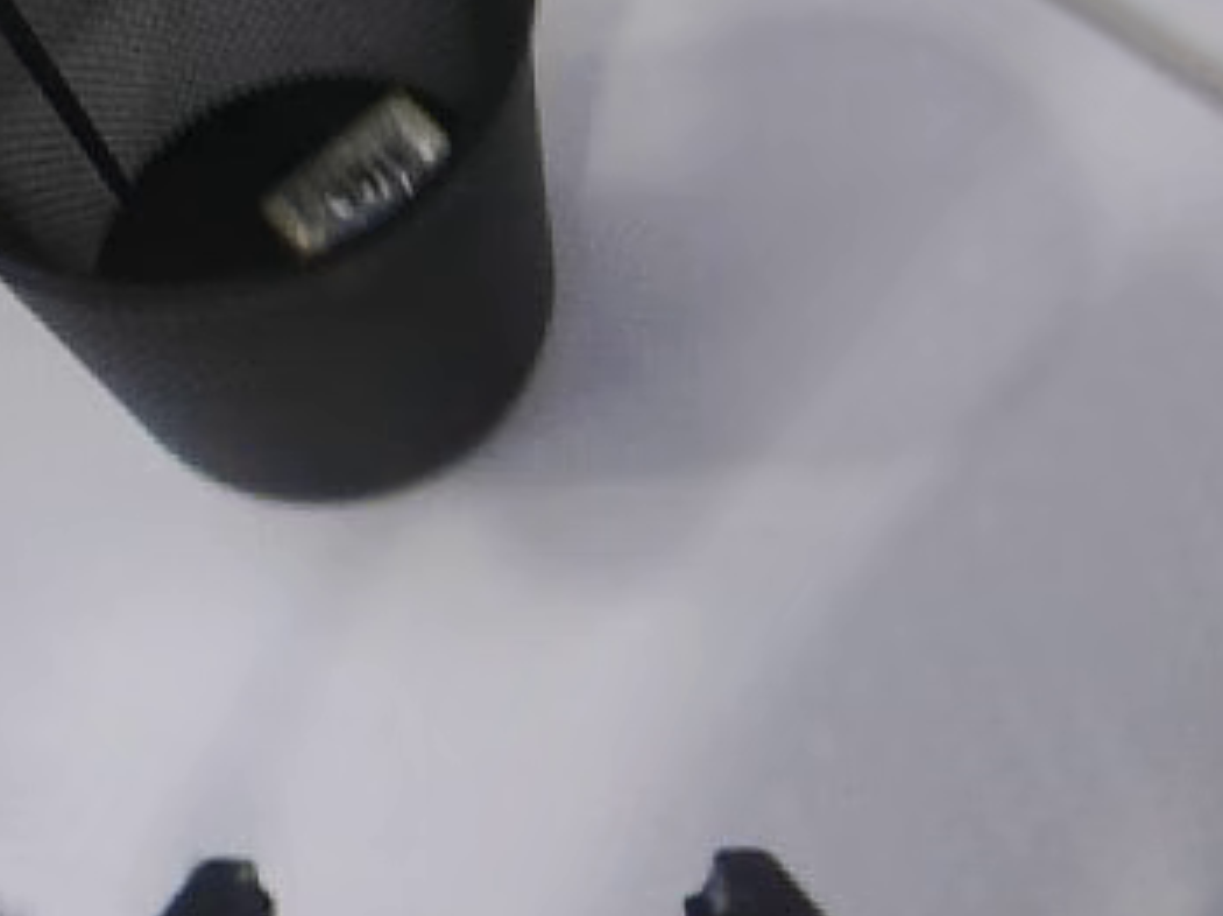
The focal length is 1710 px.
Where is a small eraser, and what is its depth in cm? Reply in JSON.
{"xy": [347, 183], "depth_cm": 29.5}
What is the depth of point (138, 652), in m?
0.290
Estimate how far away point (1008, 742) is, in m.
0.274
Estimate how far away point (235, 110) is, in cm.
30.4
